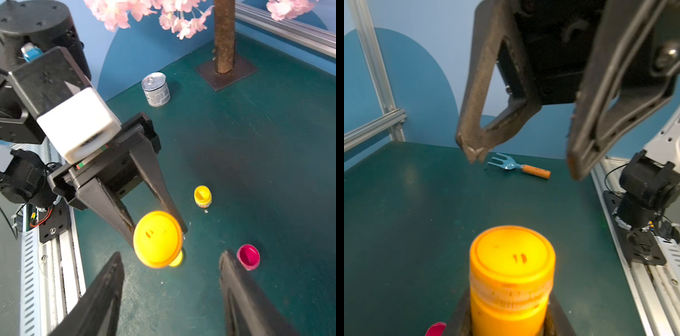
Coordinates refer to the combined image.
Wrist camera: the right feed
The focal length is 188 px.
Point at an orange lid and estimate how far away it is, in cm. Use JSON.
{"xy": [512, 256], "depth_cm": 6.8}
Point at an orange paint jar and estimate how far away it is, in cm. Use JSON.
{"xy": [510, 302], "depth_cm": 6.2}
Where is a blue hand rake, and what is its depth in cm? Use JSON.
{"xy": [508, 164], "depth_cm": 55.4}
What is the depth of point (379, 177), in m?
0.505
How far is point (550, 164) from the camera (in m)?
0.606
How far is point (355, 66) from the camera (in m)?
0.529
